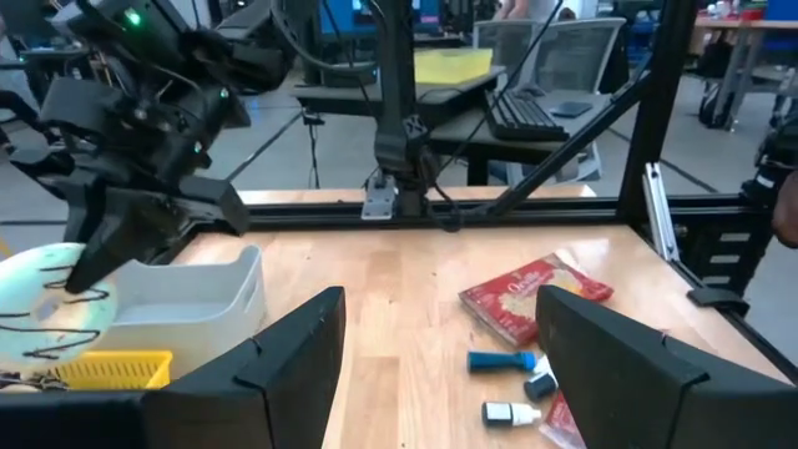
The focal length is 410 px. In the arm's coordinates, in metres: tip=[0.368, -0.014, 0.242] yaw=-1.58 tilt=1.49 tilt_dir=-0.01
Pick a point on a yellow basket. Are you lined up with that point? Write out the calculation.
Yellow basket: at (106, 369)
Where the gripper would land if lowered vertically: below the picture
Offset right in the picture ≈ -0.287 m
Offset up in the picture ≈ 0.186 m
Picture right, in the arm's axes = (cos(yaw), sin(yaw)) = (cos(-1.58), sin(-1.58)) = (-0.009, -1.000)
Picture up, in the arm's axes = (-sin(yaw), cos(yaw)) = (1.000, -0.009)
Move = offset right · picture right + offset up · picture up = -0.287 · (-0.009, -1.000) + 0.186 · (1.000, -0.009) = (0.189, 0.285) m
New position = tip + move = (0.368, -0.014) + (0.189, 0.285) = (0.557, 0.271) m
Distance to move = √(0.189² + 0.285²) = 0.342 m
Lined up (within 0.02 m)? 0.342 ≥ 0.02, so no
